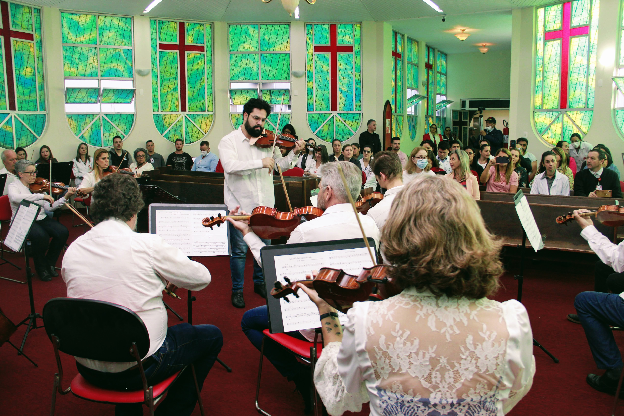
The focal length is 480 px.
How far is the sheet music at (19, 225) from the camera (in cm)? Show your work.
Opposite edges: (32, 202), (9, 248)
Real size ≈ 35.9 cm
Size in pixels = √((32 − 9)² + (248 − 202)²) = 51 px
Distance = focal length × real size ÷ size in pixels = 480 × 35.9 ÷ 51 = 337.9 cm
